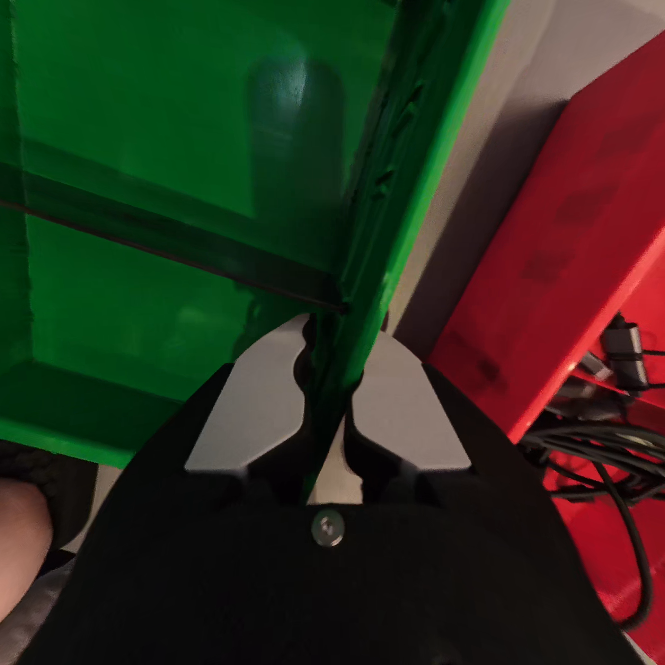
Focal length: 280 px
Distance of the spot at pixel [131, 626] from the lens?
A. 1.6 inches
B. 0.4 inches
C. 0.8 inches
A.
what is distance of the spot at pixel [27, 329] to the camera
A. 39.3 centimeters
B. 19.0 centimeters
B.
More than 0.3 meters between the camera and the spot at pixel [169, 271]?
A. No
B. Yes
A.
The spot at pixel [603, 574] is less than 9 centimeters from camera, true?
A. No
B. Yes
A.
